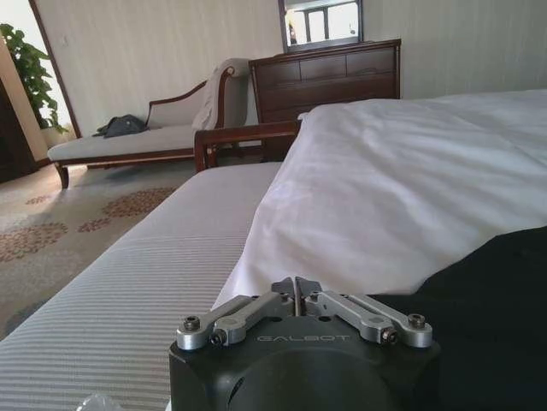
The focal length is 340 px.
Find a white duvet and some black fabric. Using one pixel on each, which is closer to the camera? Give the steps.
White duvet: at (388, 188), depth ≈ 45.2 cm
Black fabric: at (126, 124), depth ≈ 319.9 cm
Compare the depths: 45.2 < 319.9
Answer: white duvet
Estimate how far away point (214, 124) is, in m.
2.645
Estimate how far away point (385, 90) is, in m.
2.604
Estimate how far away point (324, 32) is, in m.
2.920
